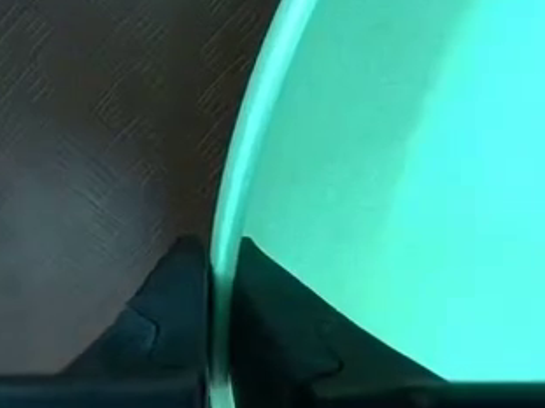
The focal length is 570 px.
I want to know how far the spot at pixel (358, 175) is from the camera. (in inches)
About 5.0 in from the camera.

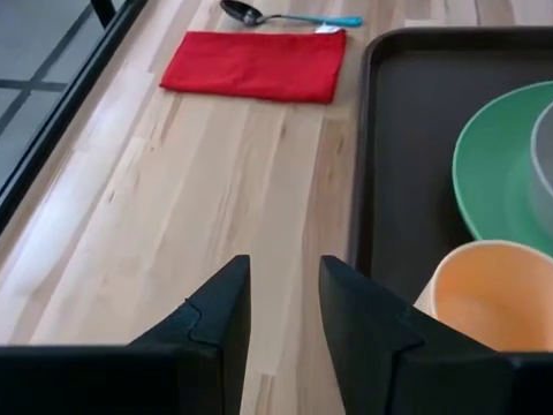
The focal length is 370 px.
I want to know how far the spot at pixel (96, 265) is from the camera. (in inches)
About 13.9 in from the camera.

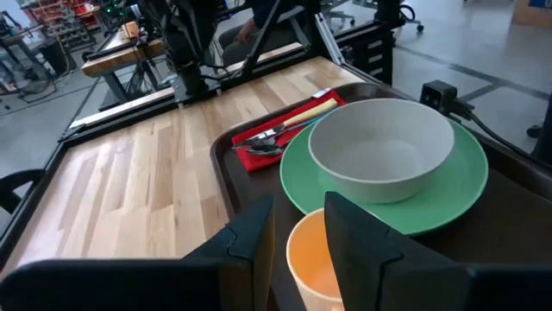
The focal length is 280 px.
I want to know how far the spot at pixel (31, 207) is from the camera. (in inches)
About 21.3 in from the camera.

